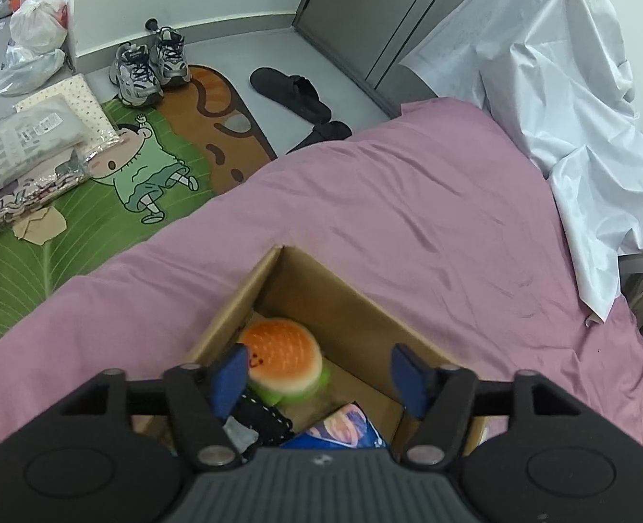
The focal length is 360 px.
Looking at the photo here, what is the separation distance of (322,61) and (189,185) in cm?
82.0

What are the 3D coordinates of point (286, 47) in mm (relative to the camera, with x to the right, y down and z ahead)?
(-136, -834, 1213)

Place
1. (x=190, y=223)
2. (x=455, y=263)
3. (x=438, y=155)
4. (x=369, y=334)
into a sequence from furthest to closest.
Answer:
1. (x=438, y=155)
2. (x=455, y=263)
3. (x=190, y=223)
4. (x=369, y=334)

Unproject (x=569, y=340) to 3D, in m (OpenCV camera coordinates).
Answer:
(0.317, 0.099, 0.370)

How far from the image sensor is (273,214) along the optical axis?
0.972 ft

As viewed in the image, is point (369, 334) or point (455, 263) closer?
point (369, 334)

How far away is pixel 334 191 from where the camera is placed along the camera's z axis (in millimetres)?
330

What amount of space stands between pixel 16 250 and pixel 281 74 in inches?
35.39

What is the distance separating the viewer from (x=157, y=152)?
79.9 centimetres

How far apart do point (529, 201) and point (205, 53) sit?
1116 millimetres

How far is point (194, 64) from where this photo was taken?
0.991 metres

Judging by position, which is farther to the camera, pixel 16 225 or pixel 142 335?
pixel 16 225

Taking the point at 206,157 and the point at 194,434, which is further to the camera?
the point at 206,157

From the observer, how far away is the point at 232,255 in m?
0.263

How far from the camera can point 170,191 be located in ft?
2.523

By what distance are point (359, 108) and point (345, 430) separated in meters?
1.168

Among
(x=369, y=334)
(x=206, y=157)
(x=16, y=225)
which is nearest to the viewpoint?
(x=369, y=334)

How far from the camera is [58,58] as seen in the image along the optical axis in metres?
0.713

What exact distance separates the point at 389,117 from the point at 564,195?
856mm

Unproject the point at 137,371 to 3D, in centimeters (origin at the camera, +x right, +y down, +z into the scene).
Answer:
(-11.9, 7.1, 20.2)

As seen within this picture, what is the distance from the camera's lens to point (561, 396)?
0.239 ft

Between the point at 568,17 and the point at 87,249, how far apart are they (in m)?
1.088

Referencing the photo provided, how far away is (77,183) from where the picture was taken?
67.4 centimetres
